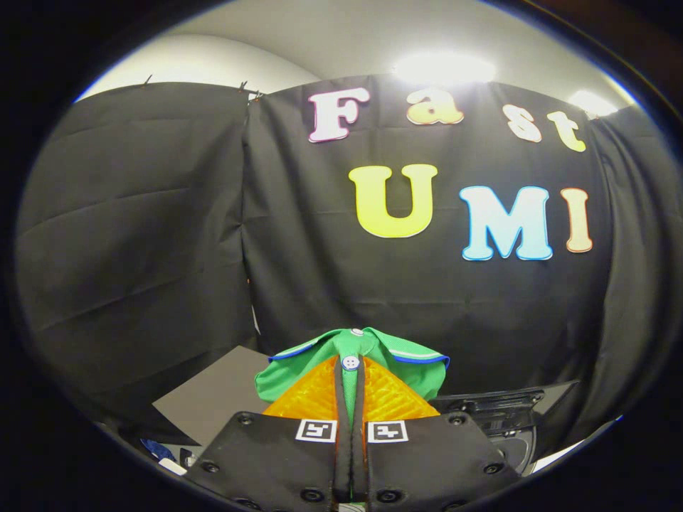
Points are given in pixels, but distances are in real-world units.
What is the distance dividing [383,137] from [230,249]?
2.570 ft

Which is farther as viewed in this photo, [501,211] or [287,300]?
[287,300]

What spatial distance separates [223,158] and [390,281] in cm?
89.6

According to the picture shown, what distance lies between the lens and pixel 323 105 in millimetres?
790

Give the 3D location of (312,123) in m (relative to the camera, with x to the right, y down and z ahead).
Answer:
(-0.128, -0.630, 0.811)

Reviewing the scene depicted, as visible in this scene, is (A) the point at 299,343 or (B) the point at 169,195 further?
(A) the point at 299,343

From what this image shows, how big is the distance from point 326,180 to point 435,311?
0.702 meters

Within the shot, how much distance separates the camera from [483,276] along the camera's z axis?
28.52 inches

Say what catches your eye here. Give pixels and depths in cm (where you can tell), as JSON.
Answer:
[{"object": "collared garment", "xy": [351, 356]}, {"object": "washing machine", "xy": [499, 416], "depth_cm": 23.2}]

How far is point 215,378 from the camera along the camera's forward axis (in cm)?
36.0

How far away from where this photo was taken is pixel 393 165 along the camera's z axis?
2.592 ft

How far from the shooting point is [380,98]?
29.31 inches

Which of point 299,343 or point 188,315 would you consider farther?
point 299,343

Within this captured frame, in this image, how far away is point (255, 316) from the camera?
3.179 ft

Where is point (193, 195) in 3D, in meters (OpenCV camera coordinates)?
(-0.571, -0.272, 0.733)

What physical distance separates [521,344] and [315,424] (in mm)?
1031

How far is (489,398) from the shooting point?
261 mm

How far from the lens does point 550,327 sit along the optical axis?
625mm
